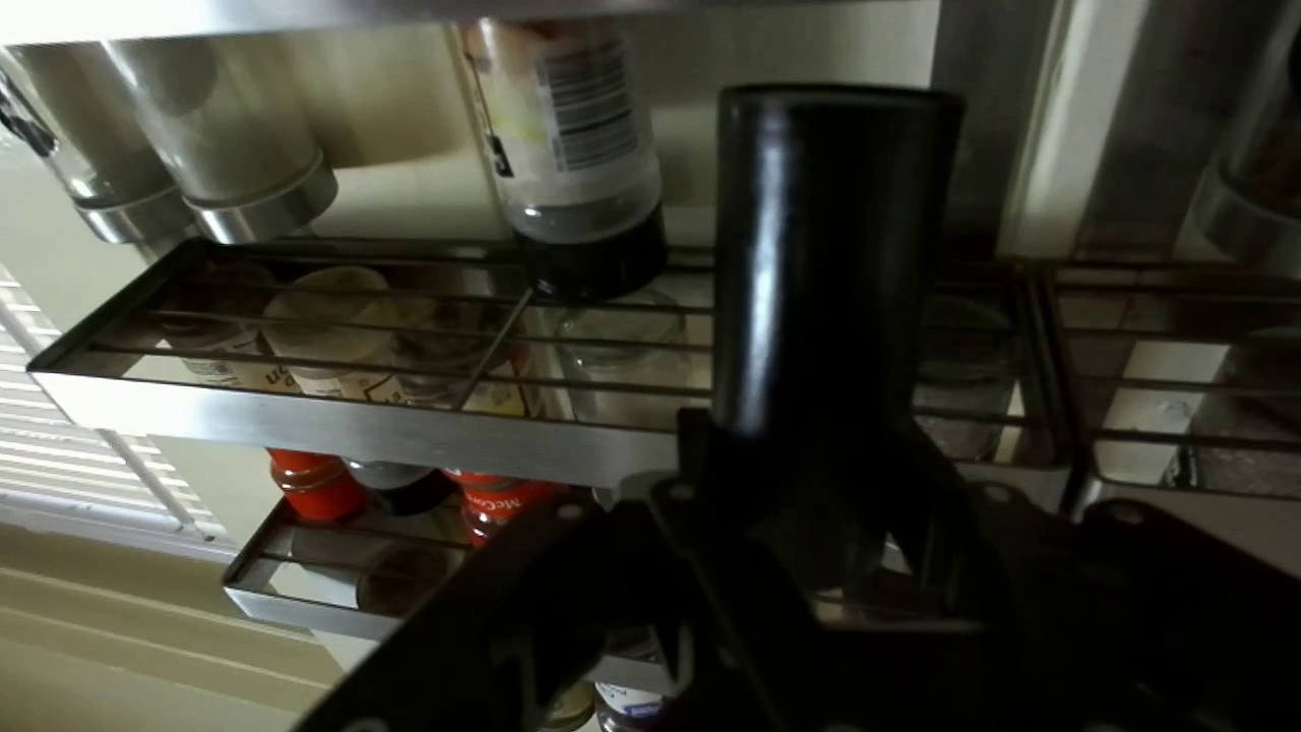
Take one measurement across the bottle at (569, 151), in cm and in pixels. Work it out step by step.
Real span ≈ 4.1 cm
Endpoints: (494, 171), (650, 131)
Apparent span = √((650 - 494)² + (171 - 131)²) = 161 px
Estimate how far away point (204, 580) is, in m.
0.764
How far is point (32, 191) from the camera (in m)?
0.280
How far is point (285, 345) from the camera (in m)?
0.253
